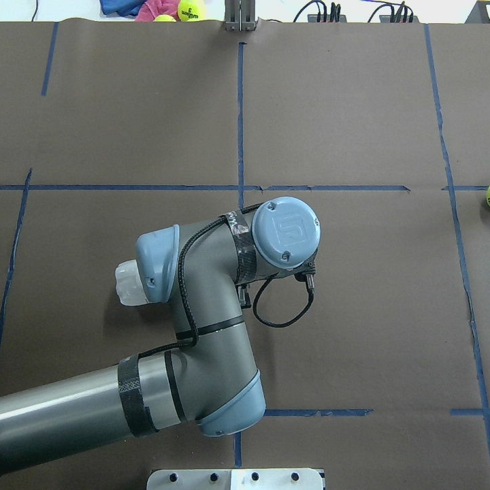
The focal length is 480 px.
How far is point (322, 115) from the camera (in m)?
0.958
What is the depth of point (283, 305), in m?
0.819
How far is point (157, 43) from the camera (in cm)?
102.3
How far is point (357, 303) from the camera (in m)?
0.821
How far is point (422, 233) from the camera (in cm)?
86.8
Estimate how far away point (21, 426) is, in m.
0.452
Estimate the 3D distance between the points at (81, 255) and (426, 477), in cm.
67.4
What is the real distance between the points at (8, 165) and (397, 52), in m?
0.826
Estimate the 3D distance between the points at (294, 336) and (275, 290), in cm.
8.4
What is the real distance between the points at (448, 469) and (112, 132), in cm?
83.2
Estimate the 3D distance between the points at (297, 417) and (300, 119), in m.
0.562
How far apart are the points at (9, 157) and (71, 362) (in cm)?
42.4
